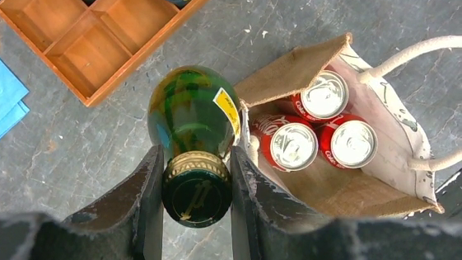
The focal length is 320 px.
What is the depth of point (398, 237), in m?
0.033
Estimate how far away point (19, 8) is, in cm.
44.3
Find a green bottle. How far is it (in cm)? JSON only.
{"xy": [193, 120], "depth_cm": 17.5}
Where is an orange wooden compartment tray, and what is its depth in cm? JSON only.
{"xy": [93, 45], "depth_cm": 45.7}
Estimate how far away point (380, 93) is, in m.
0.336
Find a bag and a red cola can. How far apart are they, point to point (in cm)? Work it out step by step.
Bag: pixel (394, 186), depth ≈ 38.3 cm
Red cola can: pixel (287, 137), depth ≈ 35.8 cm
Gap in the image plane ≈ 15.0 cm
Depth gap = 38.3 - 35.8 = 2.5 cm
Distance = sqrt(gap in the image plane^2 + depth gap^2) = sqrt(15.0^2 + 2.5^2) = 15.2 cm
